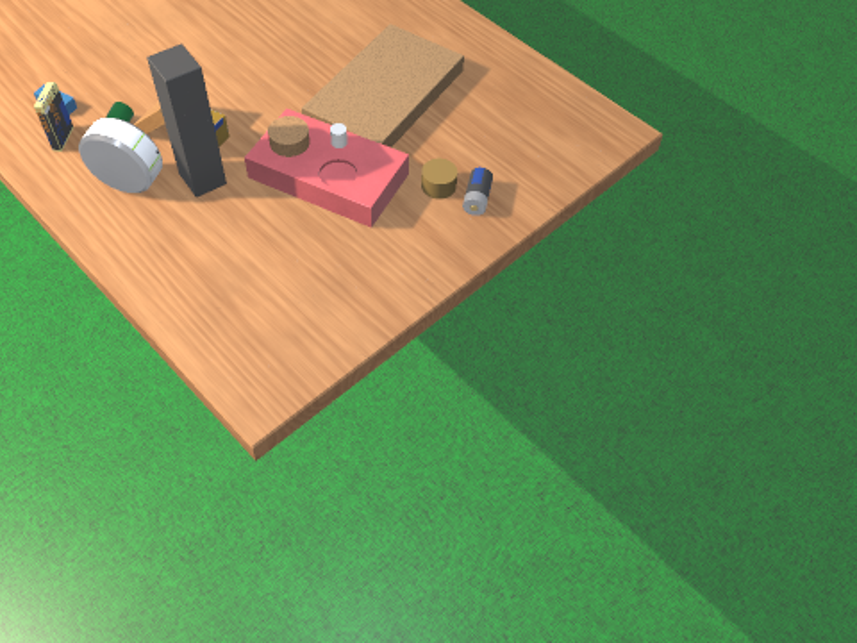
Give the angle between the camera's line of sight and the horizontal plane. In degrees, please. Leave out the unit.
56
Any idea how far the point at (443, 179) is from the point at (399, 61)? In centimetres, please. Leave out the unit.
20.3
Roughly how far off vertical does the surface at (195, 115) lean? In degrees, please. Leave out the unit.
0
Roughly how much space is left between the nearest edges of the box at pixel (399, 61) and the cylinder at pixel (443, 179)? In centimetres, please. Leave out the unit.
5.8
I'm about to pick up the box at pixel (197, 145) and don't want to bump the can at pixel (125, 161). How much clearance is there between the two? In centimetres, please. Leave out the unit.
1.5
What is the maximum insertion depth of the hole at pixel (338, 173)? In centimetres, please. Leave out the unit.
0.4
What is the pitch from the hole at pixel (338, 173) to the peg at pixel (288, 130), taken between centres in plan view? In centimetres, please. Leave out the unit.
7.3
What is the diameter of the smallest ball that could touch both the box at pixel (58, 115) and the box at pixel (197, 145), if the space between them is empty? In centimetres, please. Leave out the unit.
14.5
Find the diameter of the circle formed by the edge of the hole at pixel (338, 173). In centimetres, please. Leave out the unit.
4.2
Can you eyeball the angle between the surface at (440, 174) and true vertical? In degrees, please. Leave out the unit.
88
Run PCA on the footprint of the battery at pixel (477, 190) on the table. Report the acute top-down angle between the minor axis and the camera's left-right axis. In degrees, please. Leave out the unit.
9
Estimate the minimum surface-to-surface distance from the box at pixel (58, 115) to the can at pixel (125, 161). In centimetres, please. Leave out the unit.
5.6
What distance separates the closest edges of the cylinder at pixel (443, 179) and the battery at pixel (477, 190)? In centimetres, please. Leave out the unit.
1.3
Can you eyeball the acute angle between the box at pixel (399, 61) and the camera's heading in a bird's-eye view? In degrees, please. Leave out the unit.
29
